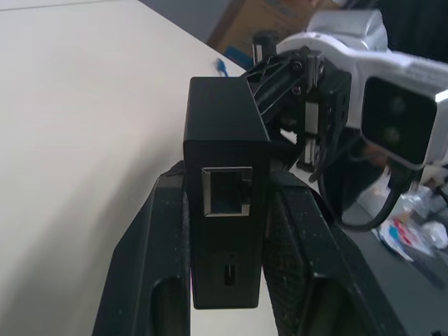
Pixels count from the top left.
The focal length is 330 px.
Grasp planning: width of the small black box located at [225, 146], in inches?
0.7 in.
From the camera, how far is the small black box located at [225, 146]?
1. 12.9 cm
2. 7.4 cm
2. 7.4 cm
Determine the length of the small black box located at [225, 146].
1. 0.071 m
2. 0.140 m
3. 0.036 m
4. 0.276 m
1. 0.071 m
